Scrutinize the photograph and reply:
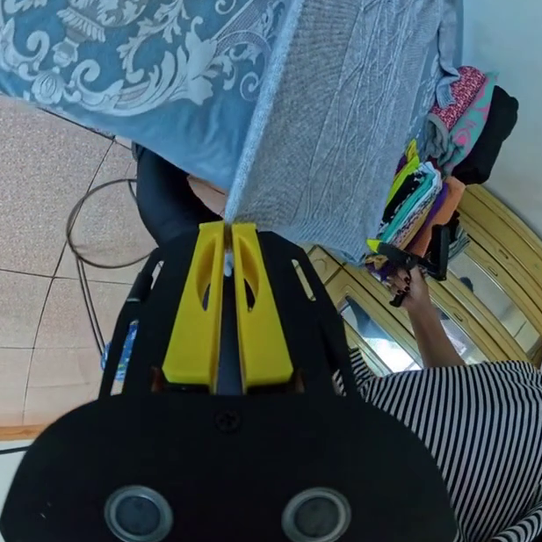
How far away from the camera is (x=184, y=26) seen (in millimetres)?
152

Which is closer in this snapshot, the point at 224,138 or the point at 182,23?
the point at 182,23

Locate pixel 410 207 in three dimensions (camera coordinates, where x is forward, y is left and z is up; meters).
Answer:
(0.852, -0.541, 0.219)

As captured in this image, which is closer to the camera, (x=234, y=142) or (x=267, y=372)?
(x=267, y=372)

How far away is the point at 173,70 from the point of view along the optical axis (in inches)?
7.05

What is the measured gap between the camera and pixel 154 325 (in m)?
0.07

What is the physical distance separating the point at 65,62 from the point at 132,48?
64 mm

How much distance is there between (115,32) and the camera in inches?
4.56

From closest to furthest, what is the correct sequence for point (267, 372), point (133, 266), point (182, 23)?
point (267, 372), point (182, 23), point (133, 266)

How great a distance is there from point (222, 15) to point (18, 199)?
34.32 inches

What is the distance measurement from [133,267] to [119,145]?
0.67 metres

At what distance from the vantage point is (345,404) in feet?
0.19

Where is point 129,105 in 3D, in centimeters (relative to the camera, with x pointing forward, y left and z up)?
(17.6, 13.3, 15.8)

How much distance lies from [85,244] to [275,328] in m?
1.10

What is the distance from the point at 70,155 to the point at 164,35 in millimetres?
707

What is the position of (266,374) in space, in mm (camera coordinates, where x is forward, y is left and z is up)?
(68, 1, -30)

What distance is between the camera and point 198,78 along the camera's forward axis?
20.3 centimetres

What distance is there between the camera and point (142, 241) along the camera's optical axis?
1076 millimetres

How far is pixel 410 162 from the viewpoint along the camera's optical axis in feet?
2.73

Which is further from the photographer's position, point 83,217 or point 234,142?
point 83,217

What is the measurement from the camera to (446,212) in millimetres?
859

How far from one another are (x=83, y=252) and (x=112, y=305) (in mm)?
477

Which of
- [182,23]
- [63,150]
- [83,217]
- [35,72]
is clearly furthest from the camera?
[83,217]
